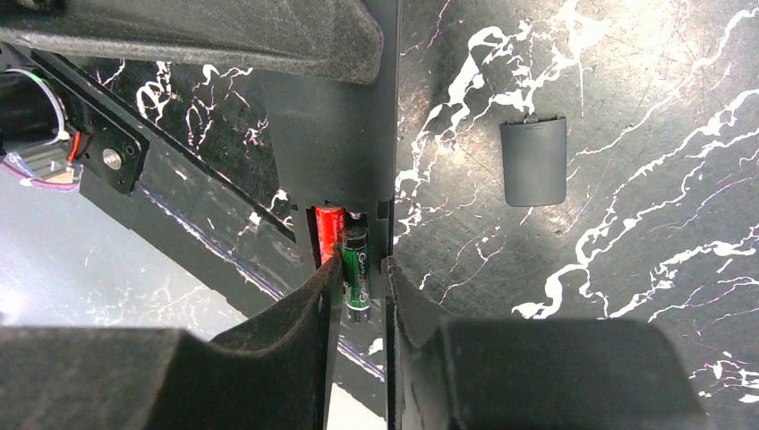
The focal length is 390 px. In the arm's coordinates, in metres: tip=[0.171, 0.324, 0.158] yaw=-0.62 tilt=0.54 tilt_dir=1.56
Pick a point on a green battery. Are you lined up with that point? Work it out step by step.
Green battery: pixel (354, 235)
Going straight down, the gripper lands at: (359, 264)
Error right in the image ≈ 0.003 m
Error up in the image ≈ 0.018 m
Image right, in the arm's axes = (cos(yaw), sin(yaw)) = (cos(-0.62), sin(-0.62)) = (0.814, -0.581)
Image up, in the arm's axes = (-sin(yaw), cos(yaw)) = (0.581, 0.814)
Move = error right × image right + error up × image up = 0.003 × (0.814, -0.581) + 0.018 × (0.581, 0.814) = (0.013, 0.013) m
Target = tip + move = (0.171, 0.324) + (0.013, 0.013) = (0.184, 0.337) m
Distance to move = √(0.013² + 0.013²) = 0.018 m
Lined up (within 0.02 m)? 0.018 < 0.02, so yes
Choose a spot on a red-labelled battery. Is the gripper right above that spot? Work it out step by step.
Red-labelled battery: pixel (330, 215)
Going straight down, the gripper lands at: (359, 264)
Error right in the image ≈ -0.005 m
Error up in the image ≈ 0.026 m
Image right, in the arm's axes = (cos(yaw), sin(yaw)) = (cos(-0.62), sin(-0.62)) = (0.814, -0.581)
Image up, in the arm's axes = (-sin(yaw), cos(yaw)) = (0.581, 0.814)
Move = error right × image right + error up × image up = -0.005 × (0.814, -0.581) + 0.026 × (0.581, 0.814) = (0.011, 0.024) m
Target = tip + move = (0.171, 0.324) + (0.011, 0.024) = (0.182, 0.348) m
Distance to move = √(0.011² + 0.024²) = 0.026 m
Lined up (within 0.02 m)? 0.026 ≥ 0.02, so no
